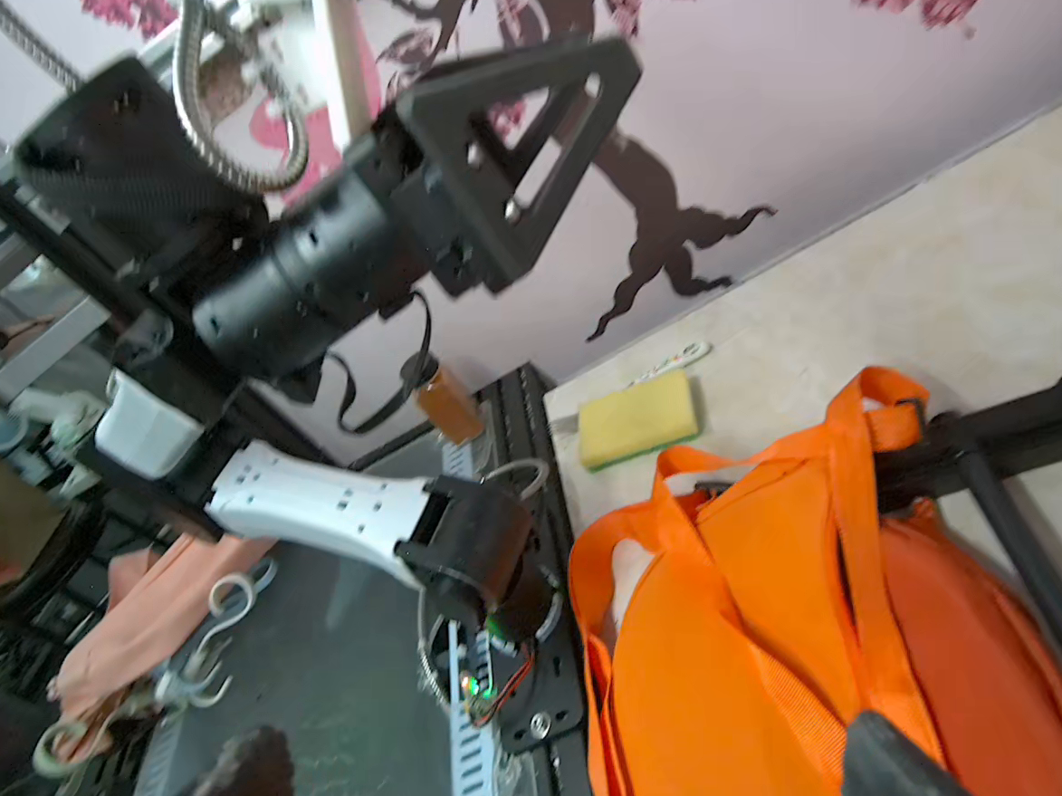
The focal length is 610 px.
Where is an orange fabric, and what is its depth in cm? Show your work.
Position in the image: (808, 613)
Edges: (590, 751), (1032, 623)
Span in pixels = √((1032 − 590)² + (751 − 623)²) = 460 px
Physical span ≈ 26.6 cm
Depth = focal length × physical span / span in pixels = 610 × 26.6 / 460 = 35.3 cm
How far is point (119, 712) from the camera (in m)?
0.62
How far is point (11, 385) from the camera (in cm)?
69.0
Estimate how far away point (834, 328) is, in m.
0.56
